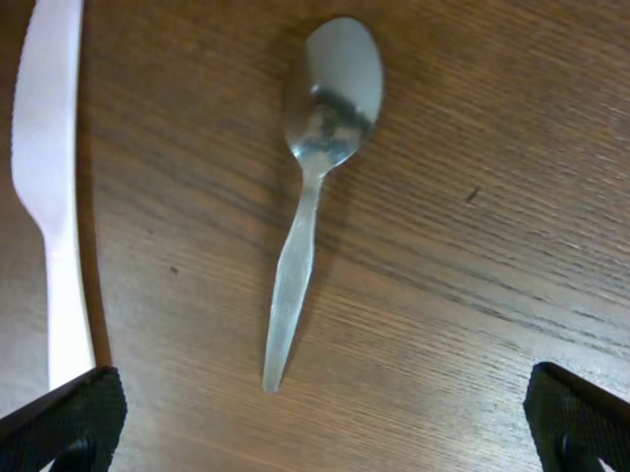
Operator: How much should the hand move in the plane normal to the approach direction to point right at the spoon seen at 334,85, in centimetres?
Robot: 0.2 centimetres to the right, 5.8 centimetres up
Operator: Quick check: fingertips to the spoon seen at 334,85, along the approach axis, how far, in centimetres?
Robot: 5.8 centimetres
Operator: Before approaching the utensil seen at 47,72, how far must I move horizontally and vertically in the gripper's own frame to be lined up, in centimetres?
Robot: 8.6 centimetres to the left, 6.0 centimetres up
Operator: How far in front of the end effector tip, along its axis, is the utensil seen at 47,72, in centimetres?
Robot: 6.9 centimetres
